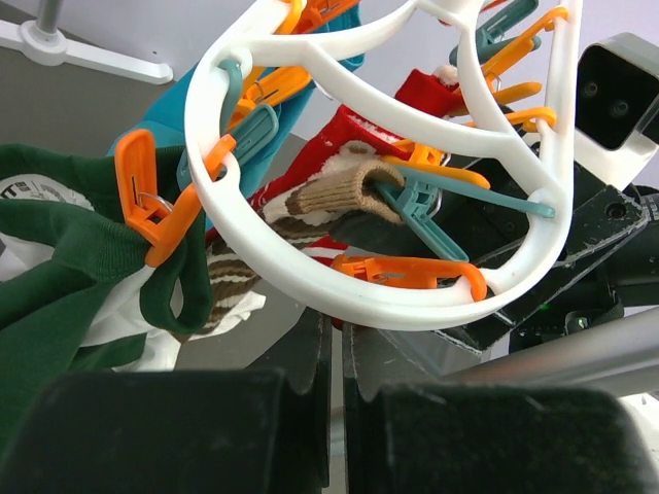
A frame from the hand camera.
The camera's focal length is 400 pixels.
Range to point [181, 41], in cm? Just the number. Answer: 67.9
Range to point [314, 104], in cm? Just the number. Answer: 83.8
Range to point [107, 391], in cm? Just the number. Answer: 3.3
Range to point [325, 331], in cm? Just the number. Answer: 10.5
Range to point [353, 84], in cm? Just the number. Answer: 11.9
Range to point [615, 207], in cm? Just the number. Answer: 17.3
